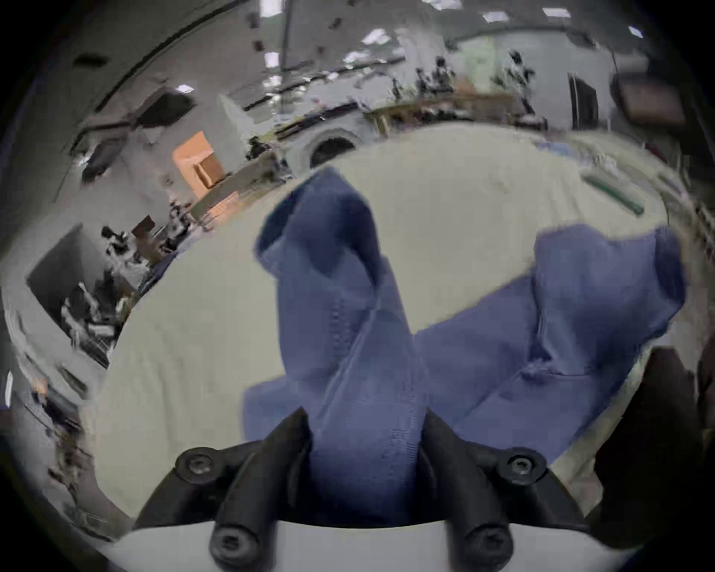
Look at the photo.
Of point (x=172, y=297) and point (x=201, y=162), which sits deeper in the scene? Answer: point (x=201, y=162)
How far back from point (x=458, y=221) is point (x=355, y=138) along the optical axis? No need to be exact. Don't use digits. Answer: thirty-six inches
Order point (x=420, y=197) and point (x=488, y=331) by distance to the camera: which is closest? Answer: point (x=488, y=331)
Give the depth of point (x=501, y=317) relative to the camera. No need to be exact. Don't use digits. Answer: six inches
Kindly provide the distance between point (x=172, y=297) and point (x=355, y=138). No need to be exact. Don't use digits. Answer: fifty-three inches
